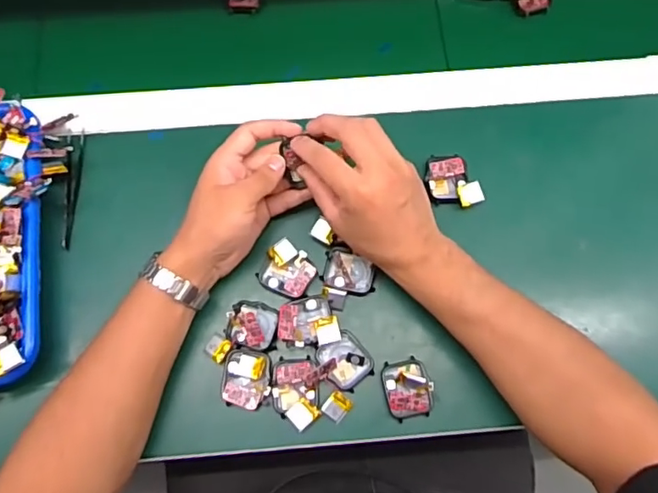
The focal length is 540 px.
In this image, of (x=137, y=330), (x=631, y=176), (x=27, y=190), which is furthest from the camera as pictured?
(x=631, y=176)

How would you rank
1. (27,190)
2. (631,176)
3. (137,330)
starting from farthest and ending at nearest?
(631,176) > (27,190) > (137,330)

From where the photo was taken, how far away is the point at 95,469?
38.1cm

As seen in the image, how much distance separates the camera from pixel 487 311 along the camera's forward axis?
0.41 metres

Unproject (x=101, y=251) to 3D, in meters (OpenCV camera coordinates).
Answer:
(-0.209, 0.004, 0.500)

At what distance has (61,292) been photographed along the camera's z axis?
1.563 ft

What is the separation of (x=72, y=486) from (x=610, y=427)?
1.219ft

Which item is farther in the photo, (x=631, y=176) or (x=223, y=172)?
(x=631, y=176)

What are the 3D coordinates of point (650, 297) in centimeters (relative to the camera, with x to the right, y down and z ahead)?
(28.3, 4.5, 47.6)

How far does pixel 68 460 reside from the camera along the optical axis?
0.37m

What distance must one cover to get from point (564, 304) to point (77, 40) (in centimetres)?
52.8

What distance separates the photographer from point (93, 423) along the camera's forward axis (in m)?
0.38

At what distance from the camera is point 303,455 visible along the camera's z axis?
0.62 m

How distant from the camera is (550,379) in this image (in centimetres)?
38.9

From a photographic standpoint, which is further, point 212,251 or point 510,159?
point 510,159

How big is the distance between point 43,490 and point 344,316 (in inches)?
9.93

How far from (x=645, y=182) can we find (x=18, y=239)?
1.840ft

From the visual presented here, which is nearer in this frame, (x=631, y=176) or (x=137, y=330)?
(x=137, y=330)

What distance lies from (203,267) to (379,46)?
0.29 meters

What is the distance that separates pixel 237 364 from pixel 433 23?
385 mm

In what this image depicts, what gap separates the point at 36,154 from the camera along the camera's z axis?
0.47 metres

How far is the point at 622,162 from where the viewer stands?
520 millimetres

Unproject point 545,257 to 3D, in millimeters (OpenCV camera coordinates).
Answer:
(197, 10, 493)
